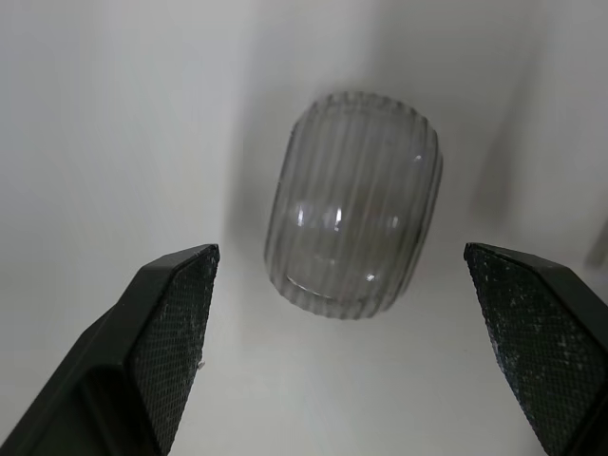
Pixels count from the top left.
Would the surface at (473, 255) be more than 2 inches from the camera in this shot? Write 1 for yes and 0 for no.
1
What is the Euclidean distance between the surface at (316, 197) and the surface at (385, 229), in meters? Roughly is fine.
0.02 meters.
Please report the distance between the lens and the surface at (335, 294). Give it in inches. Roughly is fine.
4 inches.
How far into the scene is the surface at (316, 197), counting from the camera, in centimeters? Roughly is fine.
9 centimeters.
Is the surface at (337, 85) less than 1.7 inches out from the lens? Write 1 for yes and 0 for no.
0
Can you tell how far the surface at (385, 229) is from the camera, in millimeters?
91 millimeters.
